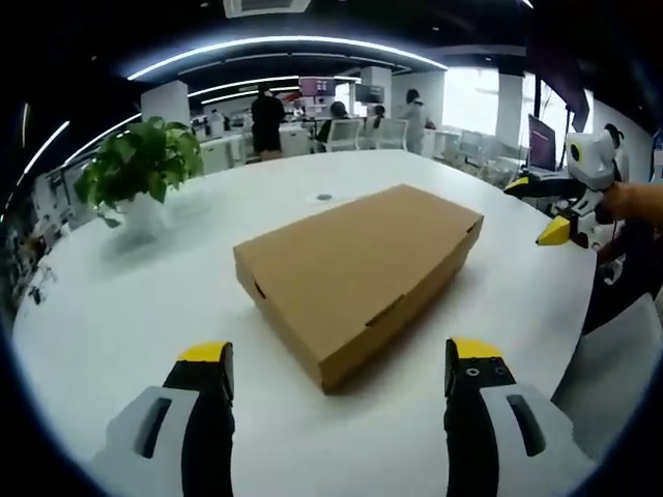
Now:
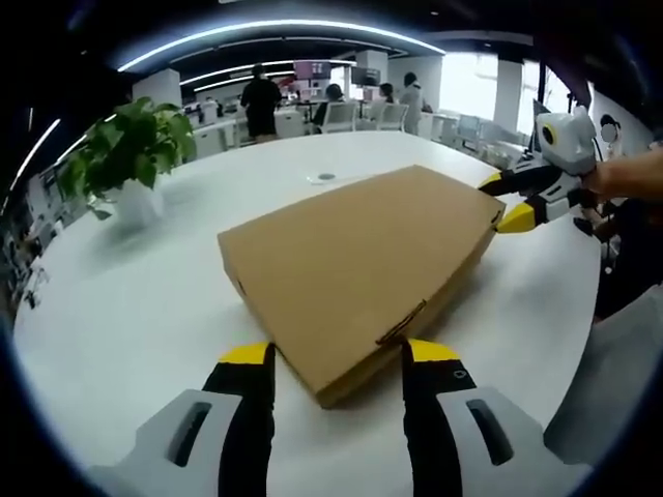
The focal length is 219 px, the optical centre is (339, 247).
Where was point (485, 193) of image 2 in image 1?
moved
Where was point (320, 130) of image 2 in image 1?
[324, 148]
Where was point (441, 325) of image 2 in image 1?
[423, 331]
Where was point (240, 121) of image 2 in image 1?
[246, 136]
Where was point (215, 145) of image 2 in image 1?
[222, 159]
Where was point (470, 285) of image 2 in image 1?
[454, 296]
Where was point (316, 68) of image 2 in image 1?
[321, 86]
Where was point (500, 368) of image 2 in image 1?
hidden
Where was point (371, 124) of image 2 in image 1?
[374, 142]
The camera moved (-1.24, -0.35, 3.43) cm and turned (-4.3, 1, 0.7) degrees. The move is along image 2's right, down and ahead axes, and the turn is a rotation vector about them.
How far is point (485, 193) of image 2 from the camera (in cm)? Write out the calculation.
In image 1: it moved, so can't triangulate
Depth by eye ≈ 23.8 cm
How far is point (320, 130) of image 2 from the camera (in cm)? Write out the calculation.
In image 1: (324, 148)
Lens distortion: too large to triangulate
Depth by eye ≈ 242.9 cm
